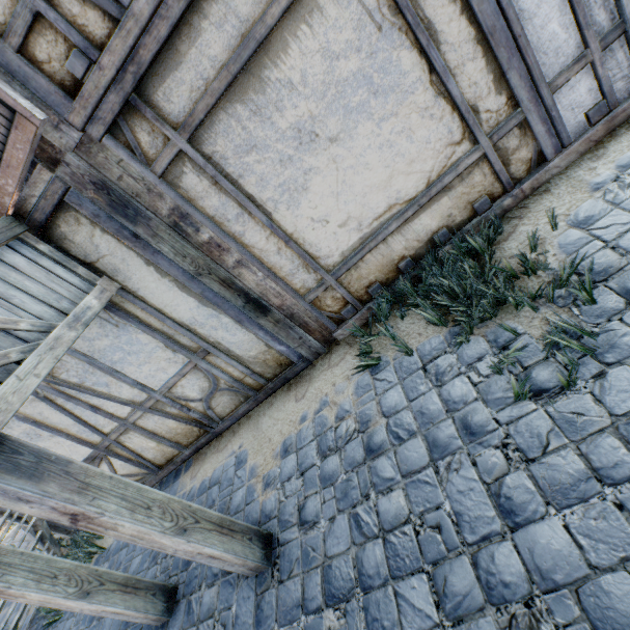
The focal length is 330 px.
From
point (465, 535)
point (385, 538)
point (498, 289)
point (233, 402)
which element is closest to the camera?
point (465, 535)

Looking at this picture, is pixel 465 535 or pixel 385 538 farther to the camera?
pixel 385 538

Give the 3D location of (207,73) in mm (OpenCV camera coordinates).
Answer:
(-783, -1756, 2397)

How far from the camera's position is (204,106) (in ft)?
8.14

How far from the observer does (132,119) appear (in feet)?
8.27

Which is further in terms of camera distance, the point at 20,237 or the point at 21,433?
the point at 21,433

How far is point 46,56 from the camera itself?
2.28 meters

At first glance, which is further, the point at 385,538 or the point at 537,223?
the point at 537,223

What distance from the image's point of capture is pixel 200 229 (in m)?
3.03

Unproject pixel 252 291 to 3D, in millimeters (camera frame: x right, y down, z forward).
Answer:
(-644, -249, 3433)

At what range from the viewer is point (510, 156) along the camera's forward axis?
2876mm

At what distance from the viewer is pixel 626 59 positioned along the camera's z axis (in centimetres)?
254

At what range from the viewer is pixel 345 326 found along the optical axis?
3.71 metres

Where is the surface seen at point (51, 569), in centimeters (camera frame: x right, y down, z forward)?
(-216, 208, 274)

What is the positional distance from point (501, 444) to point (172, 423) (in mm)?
3922

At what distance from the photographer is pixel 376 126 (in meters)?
2.67

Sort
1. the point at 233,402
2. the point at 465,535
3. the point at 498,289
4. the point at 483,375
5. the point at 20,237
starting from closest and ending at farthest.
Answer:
the point at 465,535 < the point at 483,375 < the point at 498,289 < the point at 20,237 < the point at 233,402

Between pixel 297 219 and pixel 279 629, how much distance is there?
3134 mm

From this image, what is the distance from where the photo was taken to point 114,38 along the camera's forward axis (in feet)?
7.27

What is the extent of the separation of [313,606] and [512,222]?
11.1ft

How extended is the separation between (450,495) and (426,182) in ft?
8.09

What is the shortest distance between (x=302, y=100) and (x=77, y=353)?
134 inches

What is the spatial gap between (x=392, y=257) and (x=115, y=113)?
8.52ft
